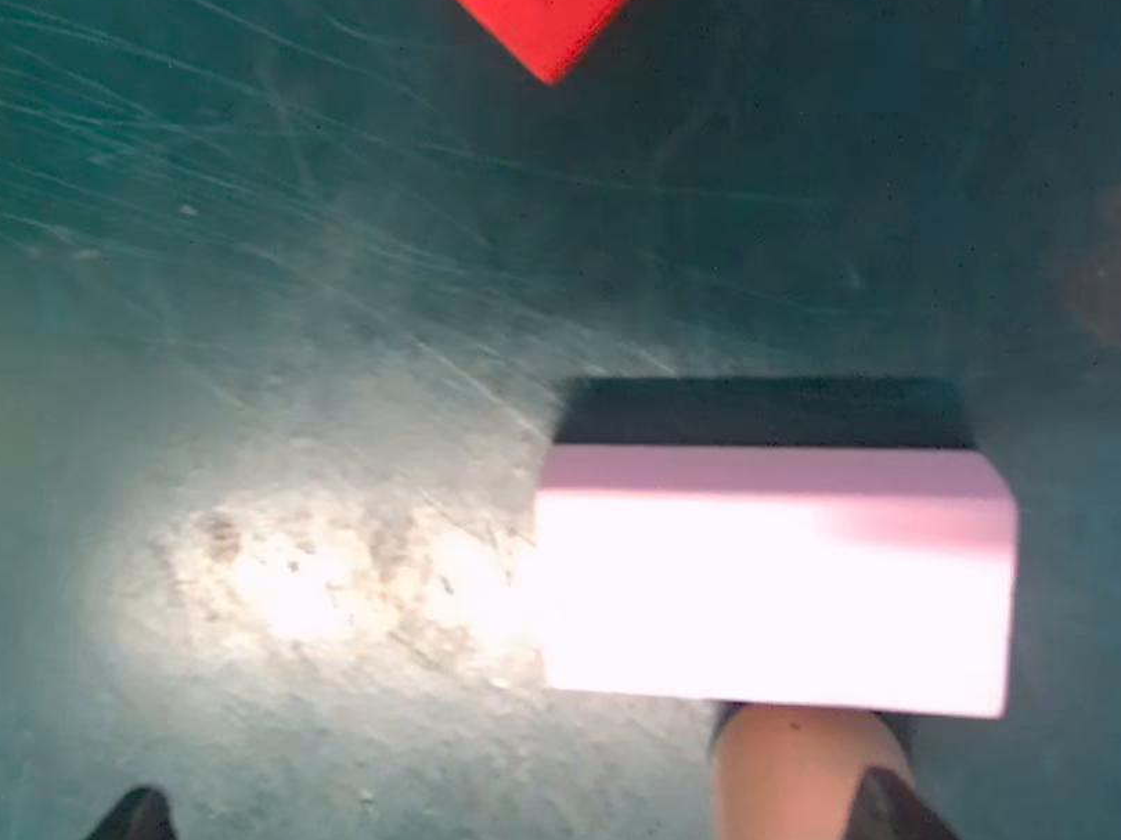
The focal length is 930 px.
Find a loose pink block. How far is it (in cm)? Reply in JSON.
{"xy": [771, 591], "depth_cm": 12.2}
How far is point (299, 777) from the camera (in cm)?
16.4
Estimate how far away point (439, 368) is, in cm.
14.0
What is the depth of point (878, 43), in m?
0.117
